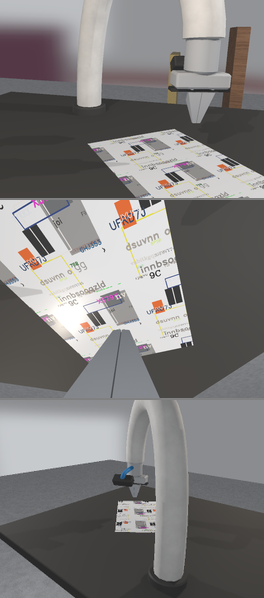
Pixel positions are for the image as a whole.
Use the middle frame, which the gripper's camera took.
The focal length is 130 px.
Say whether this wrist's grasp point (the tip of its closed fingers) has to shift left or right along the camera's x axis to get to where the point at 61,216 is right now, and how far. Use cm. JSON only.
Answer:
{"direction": "left", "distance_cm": 5.8}

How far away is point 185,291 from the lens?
6.61 inches

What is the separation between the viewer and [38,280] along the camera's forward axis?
162 millimetres

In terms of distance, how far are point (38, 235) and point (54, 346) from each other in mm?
194

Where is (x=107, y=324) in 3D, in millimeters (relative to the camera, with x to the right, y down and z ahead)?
(-39, 40, 204)

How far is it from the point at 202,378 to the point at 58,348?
1.053 ft

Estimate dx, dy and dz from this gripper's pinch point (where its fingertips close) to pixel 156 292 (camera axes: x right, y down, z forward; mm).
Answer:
(42, -36, 59)

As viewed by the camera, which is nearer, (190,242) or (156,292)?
(190,242)

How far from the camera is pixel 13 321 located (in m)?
0.20

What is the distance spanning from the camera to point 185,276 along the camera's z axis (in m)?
0.16

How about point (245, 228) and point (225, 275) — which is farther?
point (225, 275)

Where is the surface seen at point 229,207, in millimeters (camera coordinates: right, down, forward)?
(89, -84, 117)

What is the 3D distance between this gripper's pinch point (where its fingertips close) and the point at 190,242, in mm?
114

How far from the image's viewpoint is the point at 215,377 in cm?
29.7

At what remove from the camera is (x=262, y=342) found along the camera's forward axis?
0.22 m

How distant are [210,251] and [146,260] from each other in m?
0.07

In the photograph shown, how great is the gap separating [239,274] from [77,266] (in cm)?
19.2

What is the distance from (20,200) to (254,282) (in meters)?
0.27

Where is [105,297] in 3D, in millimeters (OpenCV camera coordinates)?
(-36, -2, 175)

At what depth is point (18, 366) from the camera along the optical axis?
281mm

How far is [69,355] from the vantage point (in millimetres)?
255

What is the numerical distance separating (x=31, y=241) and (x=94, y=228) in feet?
0.23

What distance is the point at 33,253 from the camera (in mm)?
143

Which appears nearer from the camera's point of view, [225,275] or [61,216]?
[61,216]
